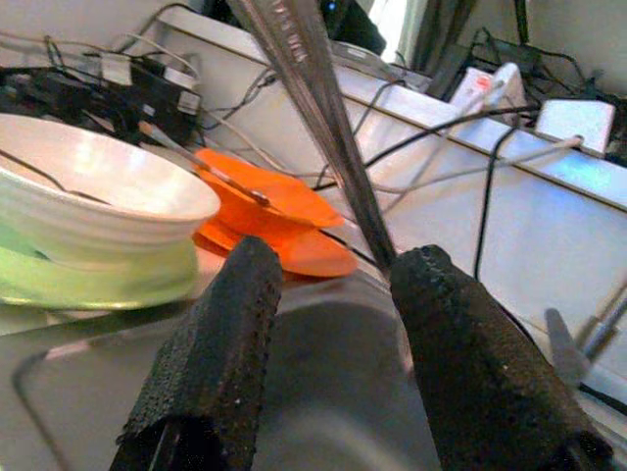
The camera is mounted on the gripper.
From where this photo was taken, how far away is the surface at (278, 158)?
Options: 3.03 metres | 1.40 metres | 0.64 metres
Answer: 0.64 metres
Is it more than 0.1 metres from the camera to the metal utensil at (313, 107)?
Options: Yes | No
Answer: No
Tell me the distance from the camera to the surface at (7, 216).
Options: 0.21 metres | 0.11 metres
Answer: 0.21 metres
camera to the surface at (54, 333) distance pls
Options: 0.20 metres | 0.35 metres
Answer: 0.20 metres
